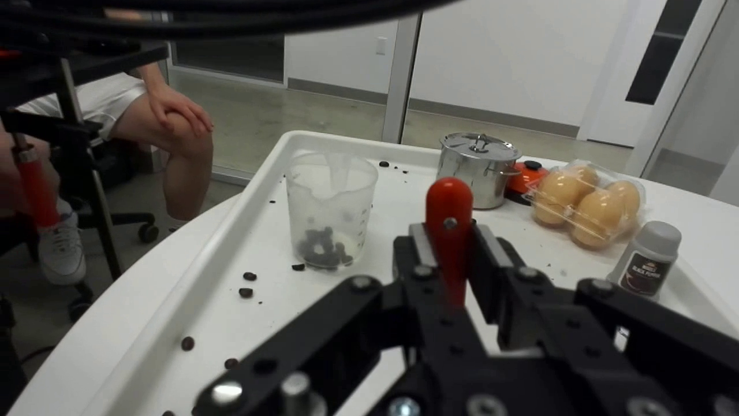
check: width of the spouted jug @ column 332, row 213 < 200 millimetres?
Yes.
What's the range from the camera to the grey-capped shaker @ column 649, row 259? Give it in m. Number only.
0.373
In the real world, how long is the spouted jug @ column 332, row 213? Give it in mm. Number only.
112
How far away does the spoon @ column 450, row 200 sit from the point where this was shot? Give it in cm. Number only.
16.3
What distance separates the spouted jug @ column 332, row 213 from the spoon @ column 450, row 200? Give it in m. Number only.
0.191
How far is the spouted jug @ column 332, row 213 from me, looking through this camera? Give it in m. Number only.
0.344
